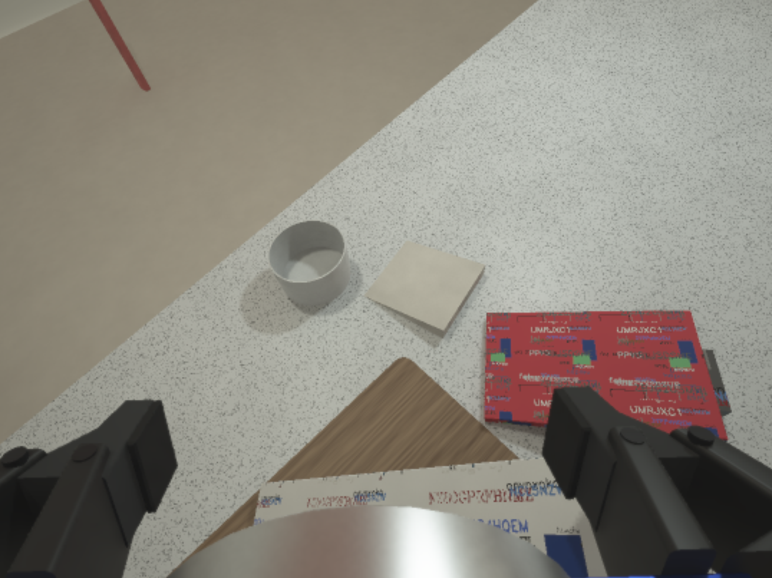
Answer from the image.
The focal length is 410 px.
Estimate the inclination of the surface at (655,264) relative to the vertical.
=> 90 deg.
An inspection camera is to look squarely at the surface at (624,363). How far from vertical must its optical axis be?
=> 14 deg.
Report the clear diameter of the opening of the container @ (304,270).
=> 0.069 m.
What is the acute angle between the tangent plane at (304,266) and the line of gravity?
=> 90 deg.
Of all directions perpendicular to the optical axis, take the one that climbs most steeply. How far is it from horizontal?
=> 33 deg.
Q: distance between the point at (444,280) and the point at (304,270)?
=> 0.135 m.
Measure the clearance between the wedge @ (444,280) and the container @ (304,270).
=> 0.020 m.
